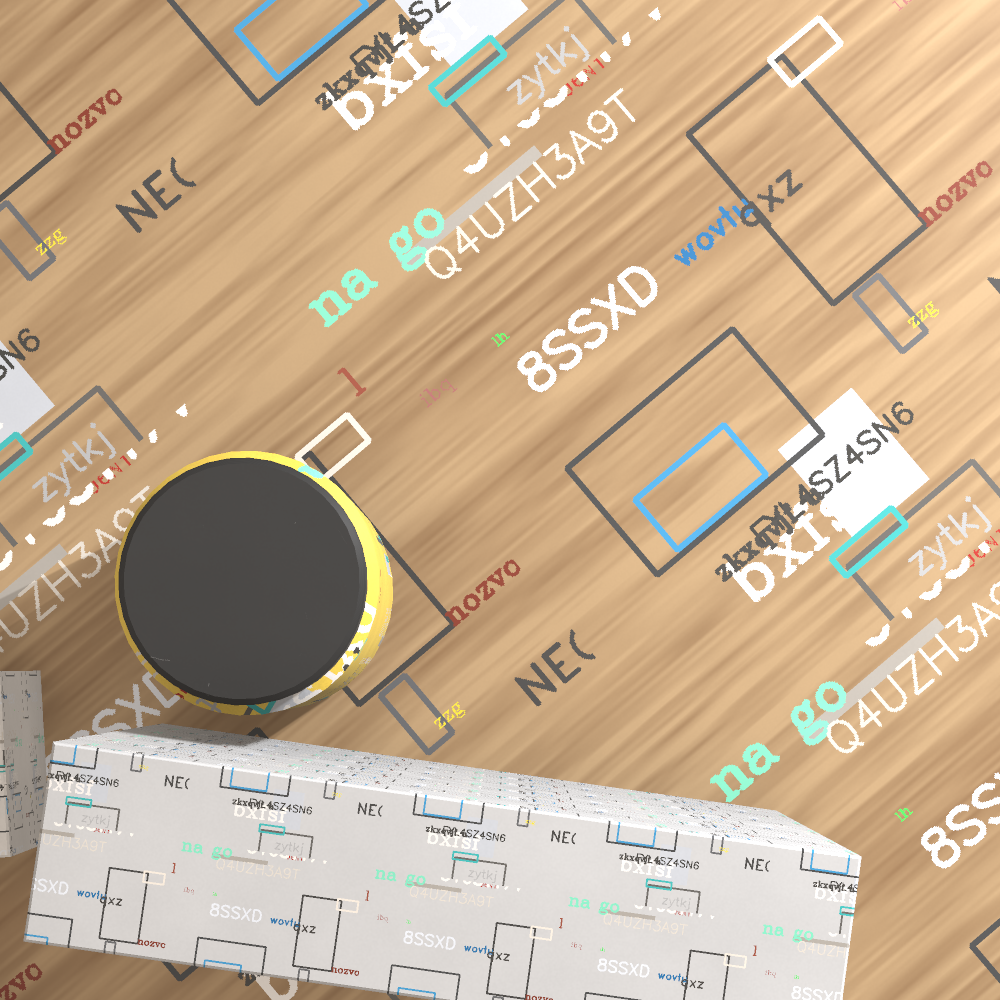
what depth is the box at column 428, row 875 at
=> approx. 0.861 meters
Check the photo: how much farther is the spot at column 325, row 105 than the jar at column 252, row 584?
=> approx. 0.159 meters
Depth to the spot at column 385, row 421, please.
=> approx. 1.144 meters
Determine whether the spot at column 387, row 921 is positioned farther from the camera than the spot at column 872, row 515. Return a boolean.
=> false
